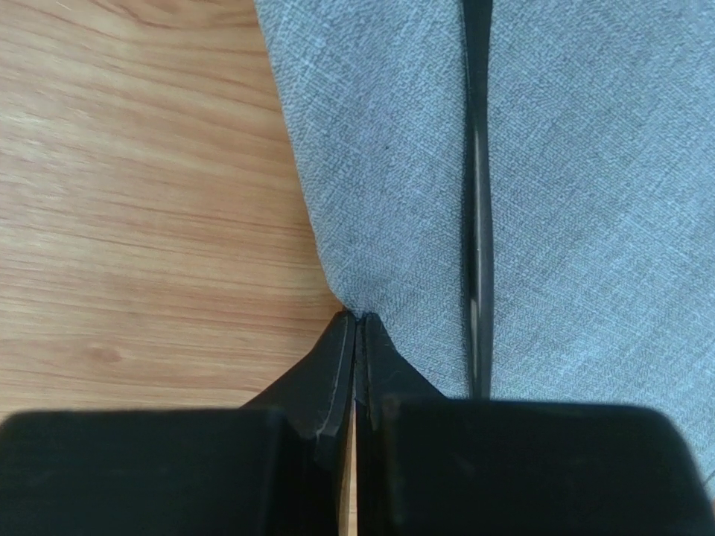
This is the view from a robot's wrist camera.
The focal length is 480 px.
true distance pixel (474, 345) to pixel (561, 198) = 0.056 meters.
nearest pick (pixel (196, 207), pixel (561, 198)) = Pixel (196, 207).
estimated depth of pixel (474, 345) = 0.165 meters.
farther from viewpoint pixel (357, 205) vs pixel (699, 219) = Pixel (699, 219).
